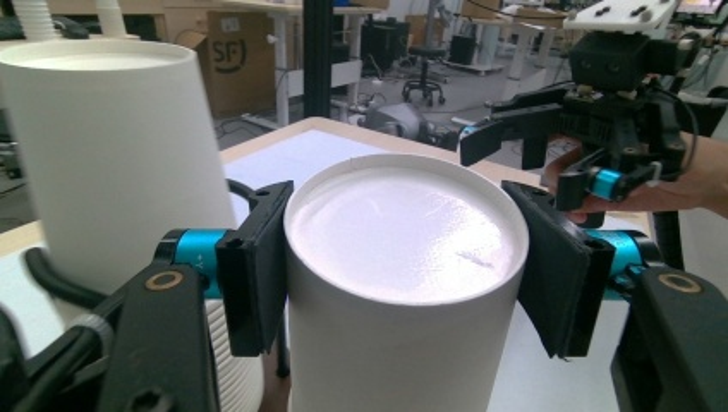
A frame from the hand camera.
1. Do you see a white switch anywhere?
no
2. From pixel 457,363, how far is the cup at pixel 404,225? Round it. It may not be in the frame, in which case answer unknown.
3 centimetres
